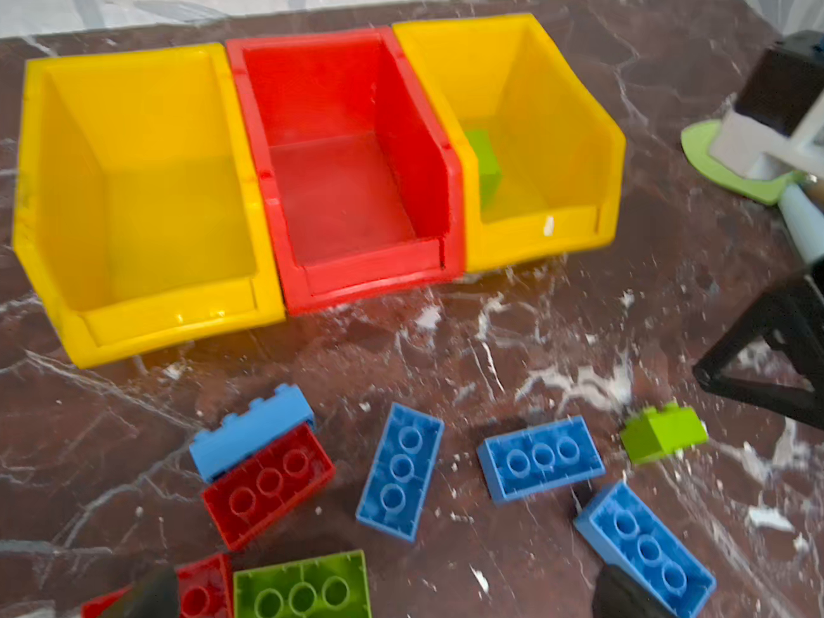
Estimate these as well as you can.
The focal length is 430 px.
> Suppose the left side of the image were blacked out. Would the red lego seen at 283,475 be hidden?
Yes
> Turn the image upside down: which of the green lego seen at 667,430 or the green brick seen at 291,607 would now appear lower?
The green lego
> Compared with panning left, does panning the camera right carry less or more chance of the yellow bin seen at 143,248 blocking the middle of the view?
Less
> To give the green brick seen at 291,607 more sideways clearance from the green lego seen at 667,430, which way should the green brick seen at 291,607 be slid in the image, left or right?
Left
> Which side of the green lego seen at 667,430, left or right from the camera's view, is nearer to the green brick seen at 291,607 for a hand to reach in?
Left
